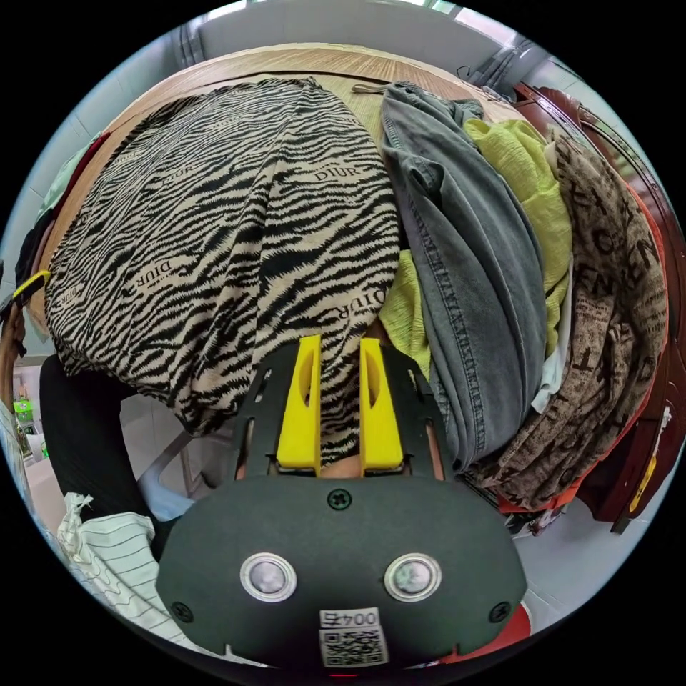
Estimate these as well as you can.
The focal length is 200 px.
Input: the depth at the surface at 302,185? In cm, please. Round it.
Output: about 17 centimeters
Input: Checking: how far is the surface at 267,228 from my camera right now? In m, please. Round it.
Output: about 0.16 meters
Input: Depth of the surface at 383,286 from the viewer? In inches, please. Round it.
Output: about 7 inches
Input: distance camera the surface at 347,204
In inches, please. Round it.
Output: about 7 inches
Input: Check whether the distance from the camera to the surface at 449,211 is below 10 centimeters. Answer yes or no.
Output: no
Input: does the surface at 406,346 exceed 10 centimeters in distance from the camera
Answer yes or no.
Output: yes
